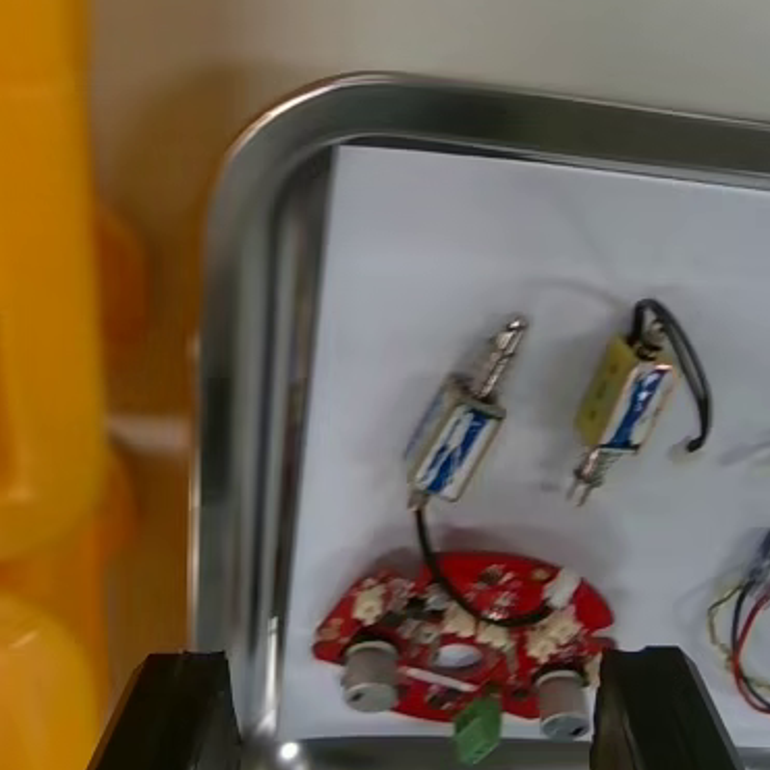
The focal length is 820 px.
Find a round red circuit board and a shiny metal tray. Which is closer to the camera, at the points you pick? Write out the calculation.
Round red circuit board: pixel (441, 658), depth ≈ 26.3 cm
Shiny metal tray: pixel (268, 212), depth ≈ 18.1 cm
Comparison: 18.1 < 26.3
Closer: shiny metal tray
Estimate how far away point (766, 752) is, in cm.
30.3
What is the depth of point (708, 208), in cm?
20.9
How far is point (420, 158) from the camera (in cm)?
19.6
